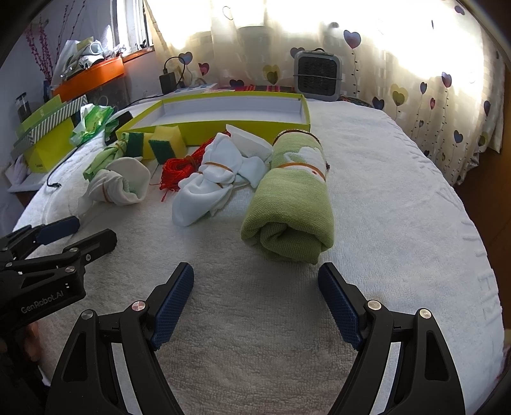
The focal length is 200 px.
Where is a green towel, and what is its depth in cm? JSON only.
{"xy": [288, 221], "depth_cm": 9.9}
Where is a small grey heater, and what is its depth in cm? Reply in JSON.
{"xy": [316, 68], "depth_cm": 35.5}
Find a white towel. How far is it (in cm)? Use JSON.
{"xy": [121, 183], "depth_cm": 14.7}
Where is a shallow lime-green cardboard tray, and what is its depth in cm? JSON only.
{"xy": [195, 133], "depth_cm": 21.7}
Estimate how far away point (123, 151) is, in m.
0.198
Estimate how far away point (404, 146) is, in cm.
24.6
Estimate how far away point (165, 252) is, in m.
0.132
